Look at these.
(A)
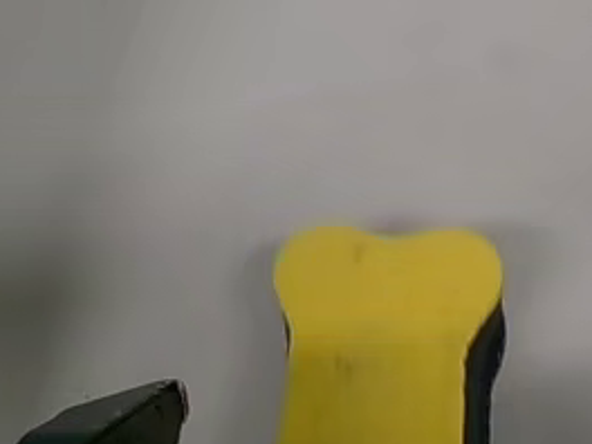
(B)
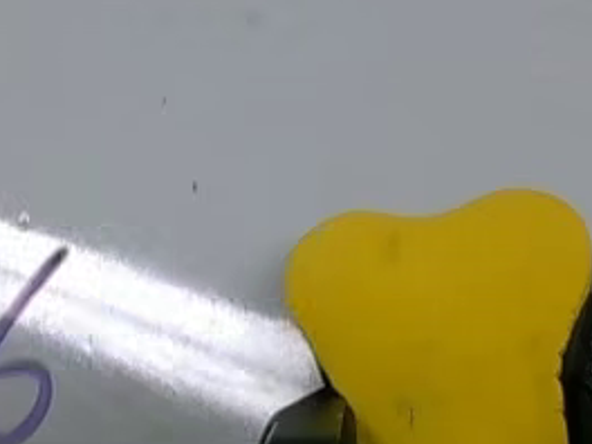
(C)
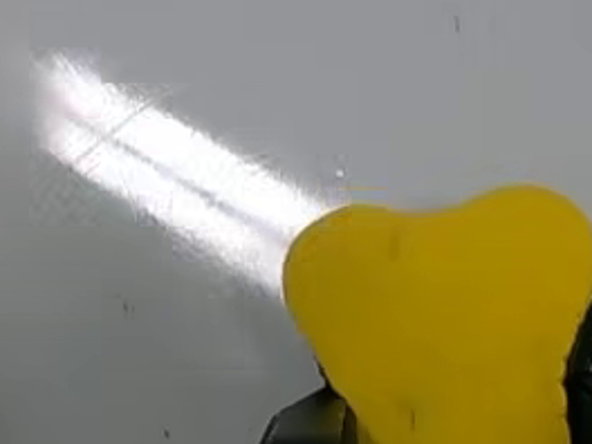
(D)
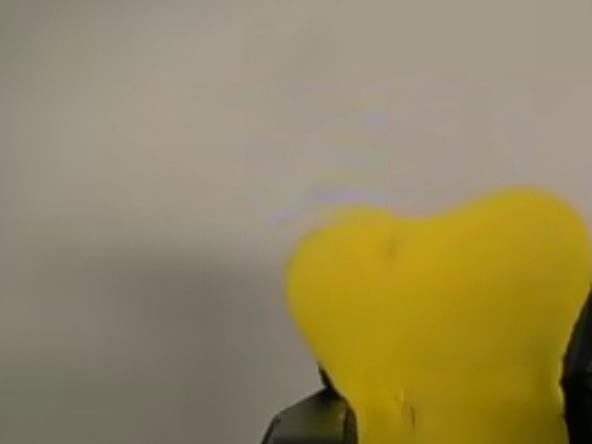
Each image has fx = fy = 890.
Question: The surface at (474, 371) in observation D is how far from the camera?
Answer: The distance between the lens and the surface at (474, 371) in observation D is 91 millimeters.

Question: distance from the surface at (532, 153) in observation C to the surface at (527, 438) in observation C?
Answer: The estimated distance from the surface at (527, 438) in observation C to the surface at (532, 153) in observation C is 45 millimeters.

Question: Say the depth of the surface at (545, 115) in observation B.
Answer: From where the picture was taken, the surface at (545, 115) in observation B is about 120 millimeters away.

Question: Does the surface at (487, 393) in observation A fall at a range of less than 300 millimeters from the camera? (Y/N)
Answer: Y

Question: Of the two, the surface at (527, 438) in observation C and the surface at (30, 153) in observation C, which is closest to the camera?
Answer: Between the surface at (527, 438) in observation C and the surface at (30, 153) in observation C, the one that comes first in depth is the surface at (527, 438) in observation C.

